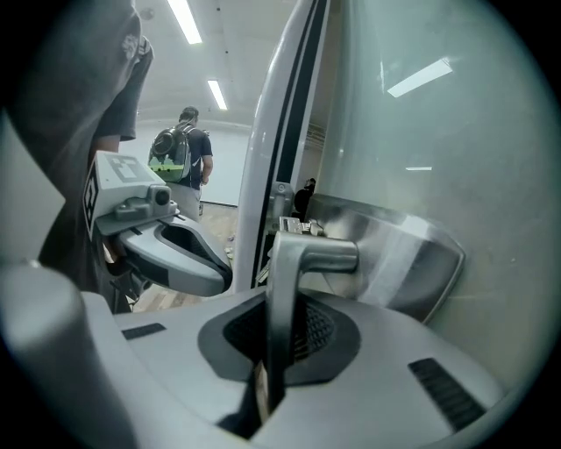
lens-to-spot at x=256, y=166 distance - 7.3 inches
depth at the spot at x=252, y=145 - 7.1 inches
the spot at x=259, y=123 observed depth - 6.7 inches
